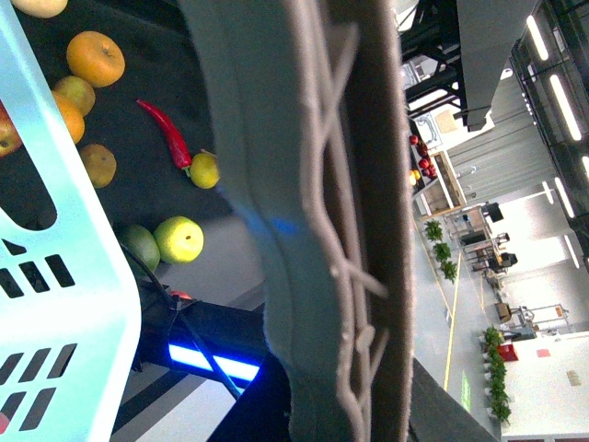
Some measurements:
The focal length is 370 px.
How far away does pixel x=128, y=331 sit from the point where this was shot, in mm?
220 mm.
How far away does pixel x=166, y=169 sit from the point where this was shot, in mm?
671 mm.
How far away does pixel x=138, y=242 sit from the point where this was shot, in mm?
531 mm.
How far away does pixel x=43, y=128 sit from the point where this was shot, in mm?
184 mm.
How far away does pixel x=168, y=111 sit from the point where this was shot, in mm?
726 mm.
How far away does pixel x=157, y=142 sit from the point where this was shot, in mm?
674 mm.
